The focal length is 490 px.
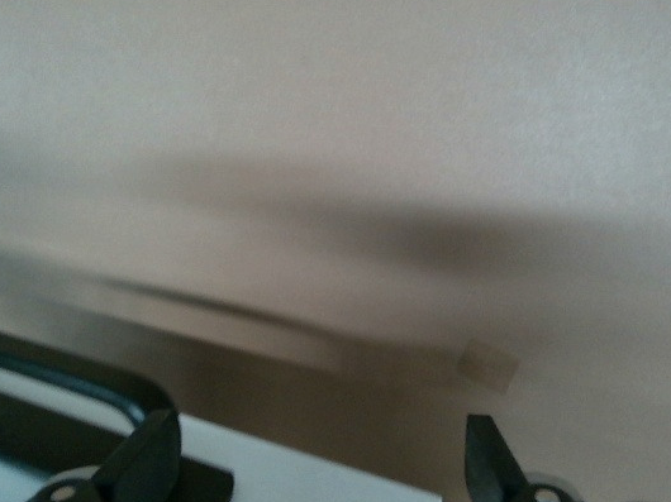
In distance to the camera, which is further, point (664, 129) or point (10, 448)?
point (664, 129)

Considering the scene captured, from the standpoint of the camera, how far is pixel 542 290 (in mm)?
249

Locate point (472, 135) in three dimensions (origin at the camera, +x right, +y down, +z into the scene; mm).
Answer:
(71, -60, 250)

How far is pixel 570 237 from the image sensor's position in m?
0.240

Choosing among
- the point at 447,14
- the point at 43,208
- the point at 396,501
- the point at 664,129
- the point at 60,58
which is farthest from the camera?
the point at 43,208

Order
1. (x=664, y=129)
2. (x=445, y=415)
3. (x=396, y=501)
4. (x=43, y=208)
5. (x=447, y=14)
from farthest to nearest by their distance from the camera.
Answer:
(x=43, y=208), (x=445, y=415), (x=447, y=14), (x=664, y=129), (x=396, y=501)

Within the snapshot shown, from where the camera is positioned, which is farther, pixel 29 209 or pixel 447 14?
pixel 29 209

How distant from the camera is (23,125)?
0.364 metres

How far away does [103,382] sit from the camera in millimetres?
182

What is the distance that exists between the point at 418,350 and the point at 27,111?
0.323 m

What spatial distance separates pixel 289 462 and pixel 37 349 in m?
0.107

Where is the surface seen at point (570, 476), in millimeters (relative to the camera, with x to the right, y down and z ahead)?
(127, 122, 258)

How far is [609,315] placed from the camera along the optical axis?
0.783 ft

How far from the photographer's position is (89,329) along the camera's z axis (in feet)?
1.218

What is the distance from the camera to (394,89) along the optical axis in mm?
261

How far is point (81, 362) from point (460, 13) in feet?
0.768

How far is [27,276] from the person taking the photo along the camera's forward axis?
1.269 ft

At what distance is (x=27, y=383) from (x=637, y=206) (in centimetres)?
28.2

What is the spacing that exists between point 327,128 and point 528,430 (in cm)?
20.2

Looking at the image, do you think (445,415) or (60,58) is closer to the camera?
(445,415)

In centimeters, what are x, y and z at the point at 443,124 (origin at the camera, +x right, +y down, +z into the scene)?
(5.7, -6.7, 25.5)

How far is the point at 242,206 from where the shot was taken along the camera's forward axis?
0.307 metres

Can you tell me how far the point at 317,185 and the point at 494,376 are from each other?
0.146m
